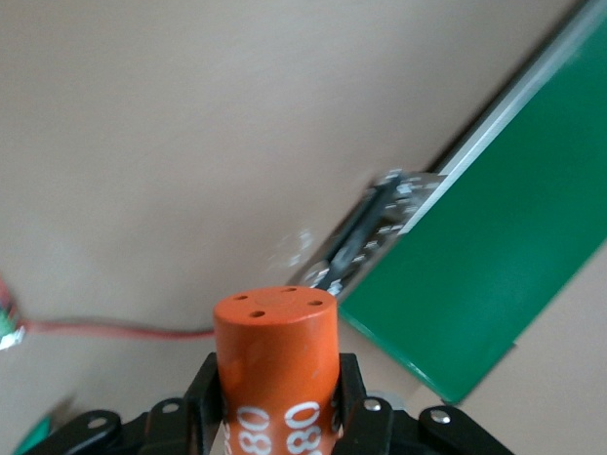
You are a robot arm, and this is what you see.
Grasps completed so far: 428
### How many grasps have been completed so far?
So far, 428 grasps have been completed.

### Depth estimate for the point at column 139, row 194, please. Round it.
31 centimetres

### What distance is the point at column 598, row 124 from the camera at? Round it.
29 centimetres

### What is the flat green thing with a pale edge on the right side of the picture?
It looks like a flat green board or panel with a pale strip along one edge.

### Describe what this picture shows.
A black gripper is around an orange cylinder with white numbers on it, above a pale surface with a large green panel, a blurry black and silver part and a red wire.

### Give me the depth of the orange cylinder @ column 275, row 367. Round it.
12 centimetres

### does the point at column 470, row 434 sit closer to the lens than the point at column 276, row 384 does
yes

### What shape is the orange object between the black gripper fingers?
A cylinder

